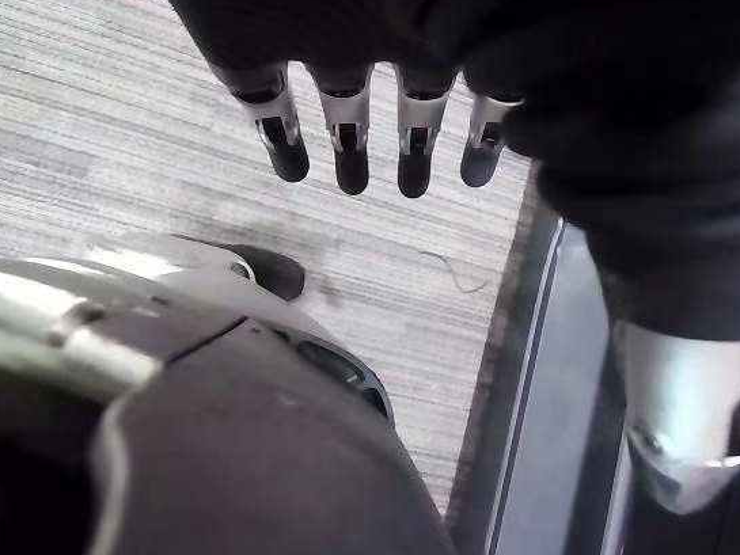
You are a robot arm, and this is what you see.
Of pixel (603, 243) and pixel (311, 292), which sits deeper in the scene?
pixel (311, 292)

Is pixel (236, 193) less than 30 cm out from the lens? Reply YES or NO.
NO

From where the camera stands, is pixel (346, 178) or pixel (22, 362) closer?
pixel (22, 362)

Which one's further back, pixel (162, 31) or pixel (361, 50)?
pixel (162, 31)

